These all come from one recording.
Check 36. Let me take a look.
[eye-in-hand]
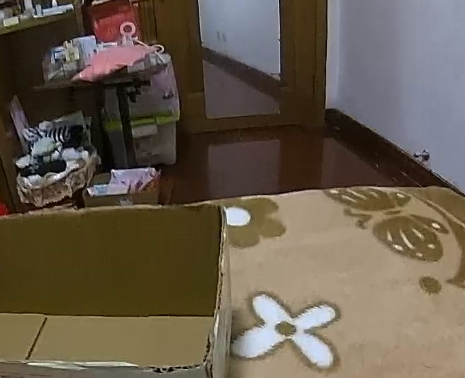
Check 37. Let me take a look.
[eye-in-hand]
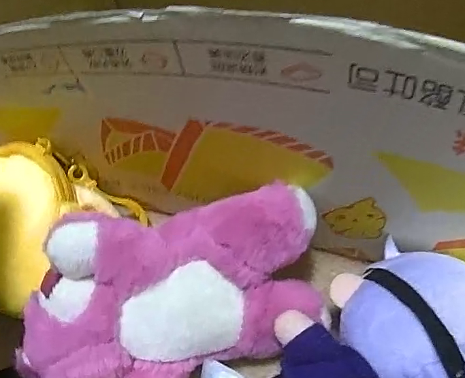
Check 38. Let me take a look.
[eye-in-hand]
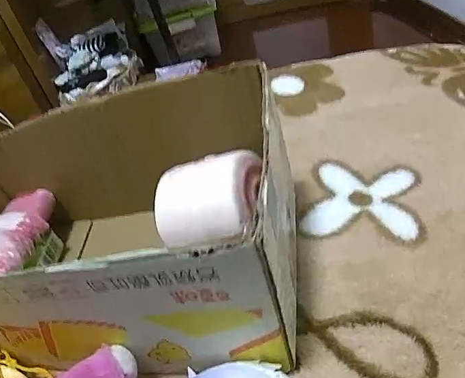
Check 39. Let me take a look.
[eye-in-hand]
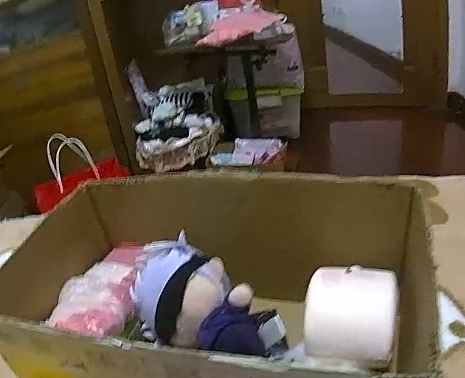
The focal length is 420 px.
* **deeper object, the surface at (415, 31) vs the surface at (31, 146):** surface at (415, 31)
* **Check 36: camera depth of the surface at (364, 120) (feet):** 6.6
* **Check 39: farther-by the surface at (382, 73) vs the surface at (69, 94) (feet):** 2.0
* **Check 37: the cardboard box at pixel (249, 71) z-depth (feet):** 0.4
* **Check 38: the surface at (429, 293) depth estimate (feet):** 0.7
